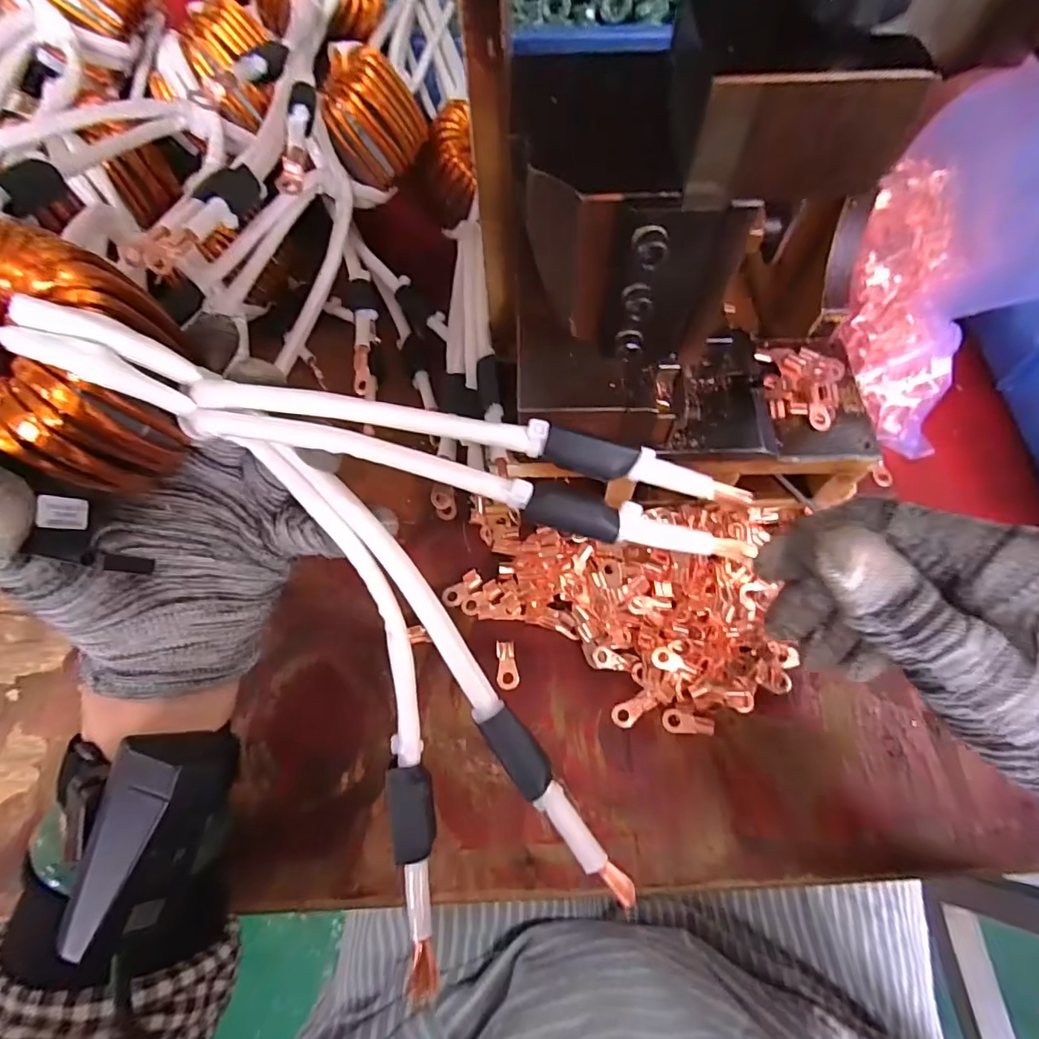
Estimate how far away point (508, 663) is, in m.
0.284
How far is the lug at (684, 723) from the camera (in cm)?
27.1
